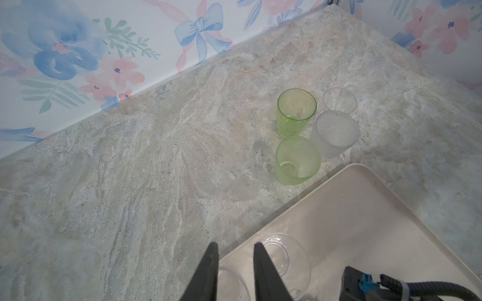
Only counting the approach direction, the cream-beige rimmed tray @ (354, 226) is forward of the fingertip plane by 15.3 centimetres.
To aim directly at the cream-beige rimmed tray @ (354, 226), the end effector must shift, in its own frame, down.
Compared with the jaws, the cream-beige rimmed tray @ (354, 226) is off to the right.
